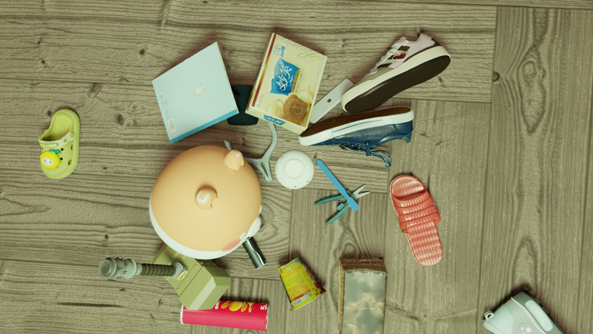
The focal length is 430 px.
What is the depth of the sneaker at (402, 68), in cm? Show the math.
Edge pixels: (340, 102), (444, 47)
True size across the line of sight ≈ 29.5 cm
Apparent size = √((444 - 340)² + (102 - 47)²) = 118 px
Distance = focal length · true size / apparent size = 430 · 29.5 / 118 = 107.5 cm
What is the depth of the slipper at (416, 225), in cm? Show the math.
Edge pixels: (401, 175), (437, 263)
True size across the line of sight ≈ 24.2 cm
Apparent size = √((437 - 401)² + (263 - 175)²) = 95 px
Distance = focal length · true size / apparent size = 430 · 24.2 / 95 = 109.5 cm
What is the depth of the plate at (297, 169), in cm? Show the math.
Edge pixels: (274, 169), (314, 169)
True size across the line of sight ≈ 10.4 cm
Apparent size = 314 - 274 = 40 px
Distance = focal length · true size / apparent size = 430 · 10.4 / 40 = 111.8 cm
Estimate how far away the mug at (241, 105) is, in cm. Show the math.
Edge pixels: (242, 85), (242, 125)
True size across the line of sight ≈ 10.3 cm
Apparent size = 125 - 85 = 40 px
Distance = focal length · true size / apparent size = 430 · 10.3 / 40 = 110.7 cm
